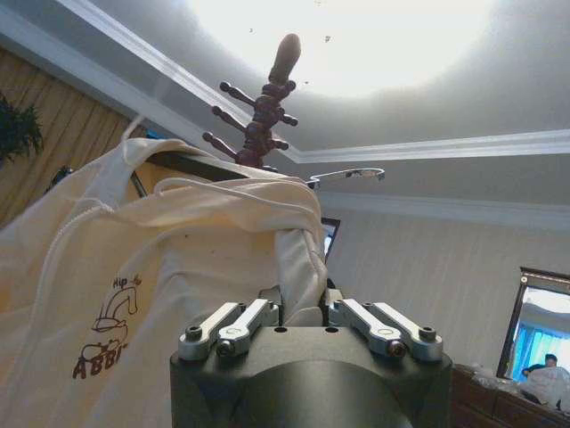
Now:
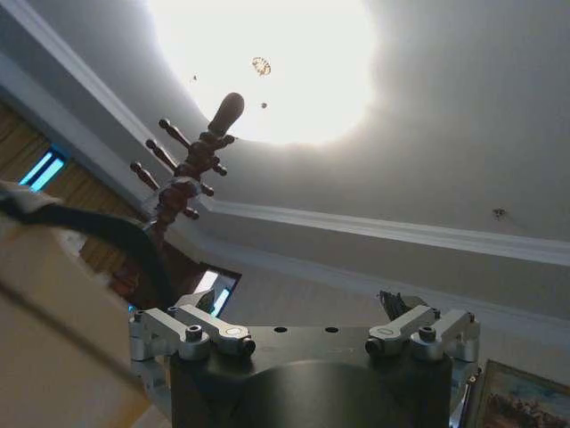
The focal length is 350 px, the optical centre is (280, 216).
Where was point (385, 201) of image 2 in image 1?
[489, 114]
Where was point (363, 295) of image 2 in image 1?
[476, 223]
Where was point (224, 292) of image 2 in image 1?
[327, 239]
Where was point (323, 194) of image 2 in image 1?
[413, 122]
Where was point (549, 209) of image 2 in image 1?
out of view
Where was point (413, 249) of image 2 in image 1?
[533, 162]
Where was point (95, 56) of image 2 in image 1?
[161, 37]
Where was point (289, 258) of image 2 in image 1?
[387, 196]
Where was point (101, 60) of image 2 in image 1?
[167, 39]
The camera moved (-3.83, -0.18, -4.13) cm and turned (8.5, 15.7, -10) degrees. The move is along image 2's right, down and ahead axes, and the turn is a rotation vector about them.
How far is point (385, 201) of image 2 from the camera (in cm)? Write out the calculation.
In image 1: (489, 114)
Lens distortion: small
Without the rotation = (489, 114) rotated by (-8.5, -15.7, 10) degrees = (380, 201)
Parallax in x = 380 − 385 = -5 px, too small to triangulate
Estimated depth ≈ 283.7 cm
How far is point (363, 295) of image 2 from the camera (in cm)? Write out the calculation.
In image 1: (476, 223)
Lens distortion: small
Without the rotation = (476, 223) rotated by (-8.5, -15.7, 10) degrees = (359, 296)
Parallax in x = 359 − 363 = -4 px, too small to triangulate
Estimated depth ≈ 393.0 cm
